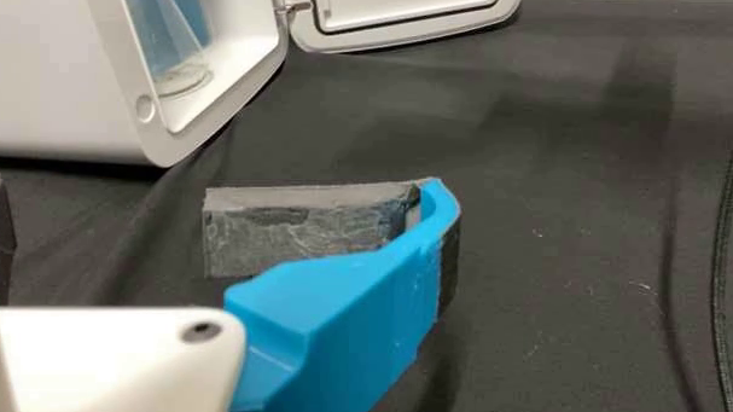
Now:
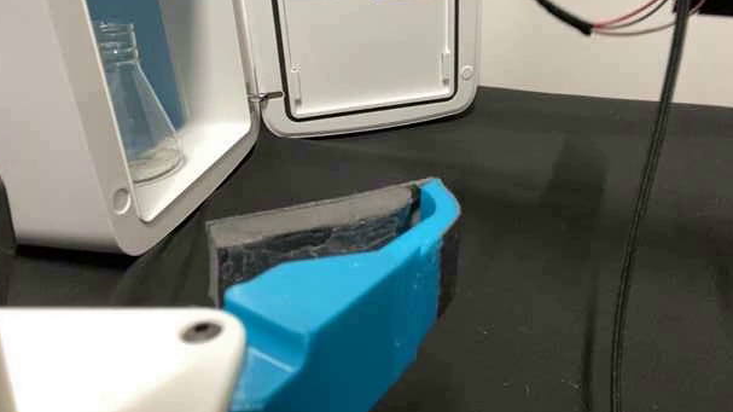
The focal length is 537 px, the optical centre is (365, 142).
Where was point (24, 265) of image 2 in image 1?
[54, 180]
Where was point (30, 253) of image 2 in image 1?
[60, 169]
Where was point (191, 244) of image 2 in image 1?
[222, 158]
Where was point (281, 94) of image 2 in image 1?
[309, 5]
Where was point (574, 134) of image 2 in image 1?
[633, 36]
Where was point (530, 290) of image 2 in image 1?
[590, 194]
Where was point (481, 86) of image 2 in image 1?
out of view
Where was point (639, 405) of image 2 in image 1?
[723, 307]
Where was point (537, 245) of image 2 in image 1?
[596, 149]
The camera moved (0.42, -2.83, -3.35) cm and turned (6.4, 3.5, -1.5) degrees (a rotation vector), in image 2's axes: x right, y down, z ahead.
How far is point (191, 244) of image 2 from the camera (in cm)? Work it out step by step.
Same point in image 1: (222, 158)
Lens distortion: small
Without the rotation = (222, 158) rotated by (-6.4, -3.5, 1.5) degrees = (184, 215)
Disparity in y = 215 - 244 = -29 px
Pixels from centre = 215 - 142 = 73 px
Depth = (focal length · move down - pixels from centre · move ahead) / disparity = (537 · (-2.83) - 73 · (-3.35)) / (-29) = (-1519.71 - (-244.55)) / (-29) = -1275.16 / (-29) = 44.0 cm
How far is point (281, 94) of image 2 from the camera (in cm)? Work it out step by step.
Same point in image 1: (309, 5)
Lens distortion: small
Without the rotation = (309, 5) rotated by (-6.4, -3.5, 1.5) degrees = (280, 65)
Disparity in y = 65 - 94 = -29 px
Pixels from centre = 65 - 142 = -77 px
Depth = (focal length · move down - pixels from centre · move ahead) / disparity = (537 · (-2.83) - (-77) · (-3.35)) / (-29) = (-1519.71 - 257.95) / (-29) = -1777.66 / (-29) = 61.3 cm
